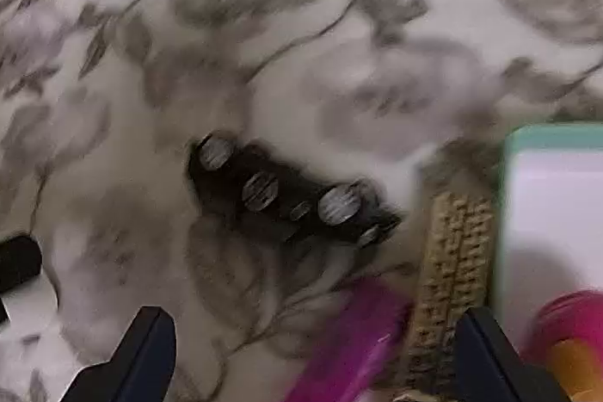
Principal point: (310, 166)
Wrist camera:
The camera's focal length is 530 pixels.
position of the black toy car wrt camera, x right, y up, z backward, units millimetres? [-7, -4, -160]
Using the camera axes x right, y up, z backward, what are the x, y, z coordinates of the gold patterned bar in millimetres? [40, -42, -150]
